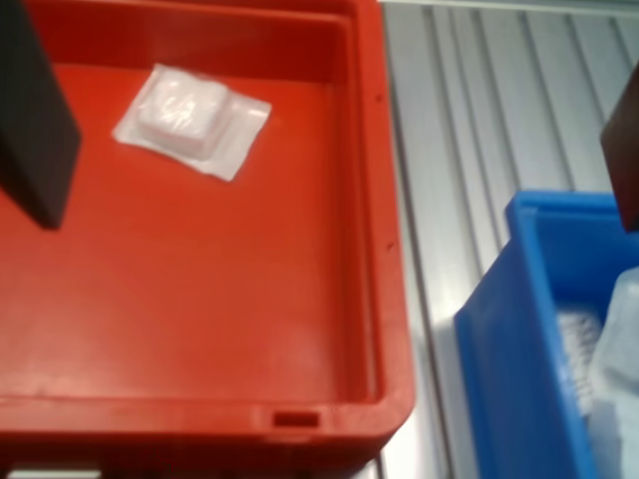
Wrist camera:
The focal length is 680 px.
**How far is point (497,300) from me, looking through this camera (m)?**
Close to 0.360 metres.

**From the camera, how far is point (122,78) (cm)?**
Depth: 48.8 centimetres.

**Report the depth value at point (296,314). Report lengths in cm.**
Point (296,314) sits about 41.7 centimetres away.

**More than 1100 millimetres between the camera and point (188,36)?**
nope

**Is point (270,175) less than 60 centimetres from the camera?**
yep

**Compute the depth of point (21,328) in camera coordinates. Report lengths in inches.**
Roughly 15.5 inches from the viewpoint.

